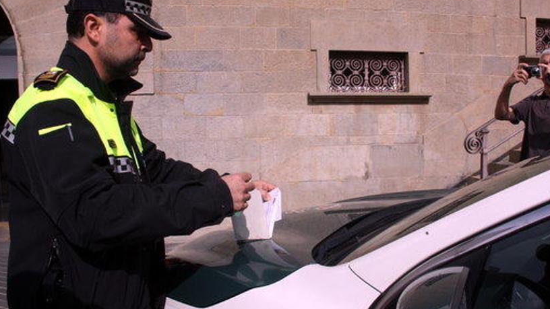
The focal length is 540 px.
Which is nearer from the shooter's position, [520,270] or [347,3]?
[520,270]

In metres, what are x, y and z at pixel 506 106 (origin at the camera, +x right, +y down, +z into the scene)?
(1.78, -0.37, 4.16)

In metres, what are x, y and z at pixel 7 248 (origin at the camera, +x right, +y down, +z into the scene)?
(-2.97, 1.05, 6.09)

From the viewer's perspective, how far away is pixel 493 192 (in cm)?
150

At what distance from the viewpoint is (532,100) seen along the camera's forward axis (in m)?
3.97

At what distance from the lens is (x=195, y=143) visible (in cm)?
630

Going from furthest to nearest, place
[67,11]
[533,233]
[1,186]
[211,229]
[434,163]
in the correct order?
1. [1,186]
2. [434,163]
3. [211,229]
4. [67,11]
5. [533,233]

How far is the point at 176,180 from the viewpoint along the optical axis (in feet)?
7.20

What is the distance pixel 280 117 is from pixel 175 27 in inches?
62.2

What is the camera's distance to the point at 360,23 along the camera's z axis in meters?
6.60

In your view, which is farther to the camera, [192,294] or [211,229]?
[211,229]

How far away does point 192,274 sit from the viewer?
198cm

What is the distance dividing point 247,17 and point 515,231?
5.39m

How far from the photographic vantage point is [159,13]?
621cm

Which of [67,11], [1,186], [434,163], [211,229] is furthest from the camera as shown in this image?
[1,186]

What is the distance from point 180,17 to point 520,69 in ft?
12.3

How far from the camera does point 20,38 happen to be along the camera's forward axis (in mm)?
6177

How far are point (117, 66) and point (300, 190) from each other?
16.1ft

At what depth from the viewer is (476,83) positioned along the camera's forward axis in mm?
6934

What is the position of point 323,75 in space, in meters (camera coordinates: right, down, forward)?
(0.58, -0.94, 6.48)

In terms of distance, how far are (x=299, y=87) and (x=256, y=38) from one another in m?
0.76

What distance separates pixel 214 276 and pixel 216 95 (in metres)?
4.56

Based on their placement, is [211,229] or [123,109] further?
[211,229]
